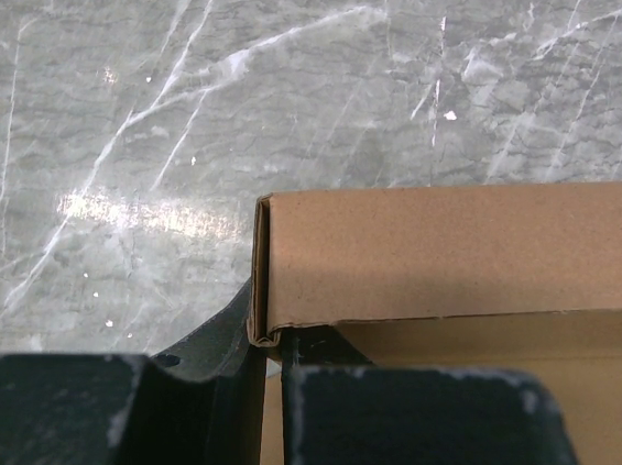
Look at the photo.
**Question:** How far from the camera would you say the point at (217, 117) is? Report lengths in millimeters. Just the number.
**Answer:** 224

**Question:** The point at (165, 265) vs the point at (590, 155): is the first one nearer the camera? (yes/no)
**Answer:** yes

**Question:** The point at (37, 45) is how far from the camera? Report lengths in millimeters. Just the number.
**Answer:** 217

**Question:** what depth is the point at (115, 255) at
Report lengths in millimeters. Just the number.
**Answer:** 207

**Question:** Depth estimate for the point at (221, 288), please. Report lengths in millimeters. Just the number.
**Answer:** 212

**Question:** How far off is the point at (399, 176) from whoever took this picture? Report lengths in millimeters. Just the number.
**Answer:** 233

